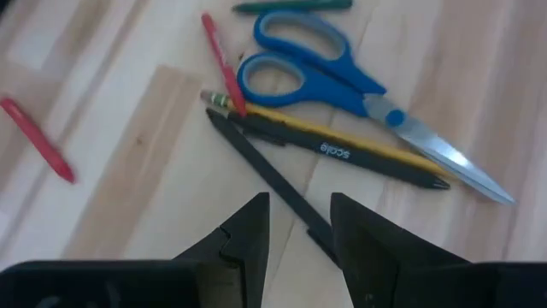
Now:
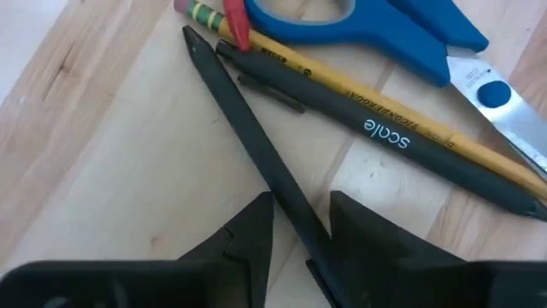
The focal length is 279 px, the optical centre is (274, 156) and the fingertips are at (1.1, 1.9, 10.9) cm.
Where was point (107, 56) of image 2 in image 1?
[162, 132]
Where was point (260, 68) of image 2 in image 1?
[255, 123]
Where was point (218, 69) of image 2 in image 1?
[231, 128]
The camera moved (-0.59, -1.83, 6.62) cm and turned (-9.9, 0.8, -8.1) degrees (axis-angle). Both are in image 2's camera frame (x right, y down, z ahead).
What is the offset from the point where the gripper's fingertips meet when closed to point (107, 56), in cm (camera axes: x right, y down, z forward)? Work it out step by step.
Same point in image 1: (162, 132)
Lens distortion: small
With the camera's turn undone = (162, 132) rotated by (9.9, -0.8, 8.1) degrees = (162, 65)
Shift in x = 162 - 107 = 55 px
Pixels from centre = 162 - 274 = -112 px
Depth = (focal length × move right - pixels from centre × move ahead) / shift = (279 × (-0.59) - (-112) × 6.62) / 55 = (-164.61 - (-741.44)) / 55 = 576.83 / 55 = 10.5 cm
Right of the camera = (x - centre x) × depth / focal length = (107 - 274) × 10.5 / 279 = -6.3 cm
Down from the camera = (y - centre y) × depth / focal length = (56 - 156) × 10.5 / 279 = -3.8 cm
Offset = (right, down, depth) - fingertips = (-6.3, -3.8, 10.5) - (1.1, 1.9, 10.9) = (-7.4, -5.7, -0.4) cm
Between the fingers? no
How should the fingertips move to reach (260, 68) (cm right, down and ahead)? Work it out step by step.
Same point in image 1: (255, 123)
Lens distortion: small
With the camera's turn undone = (255, 123) rotated by (9.9, -0.8, 8.1) degrees = (259, 70)
Shift in y = 70 - 68 = 2 px, too small to triangulate
Depth ≈ 9.6 cm
Right of the camera = (x - centre x) × depth / focal length = (260 - 274) × 9.6 / 279 = -0.5 cm
Down from the camera = (y - centre y) × depth / focal length = (68 - 156) × 9.6 / 279 = -3.0 cm
Offset = (right, down, depth) - fingertips = (-0.5, -3.0, 9.6) - (1.1, 1.9, 10.9) = (-1.6, -4.9, -1.3) cm
Between the fingers? no
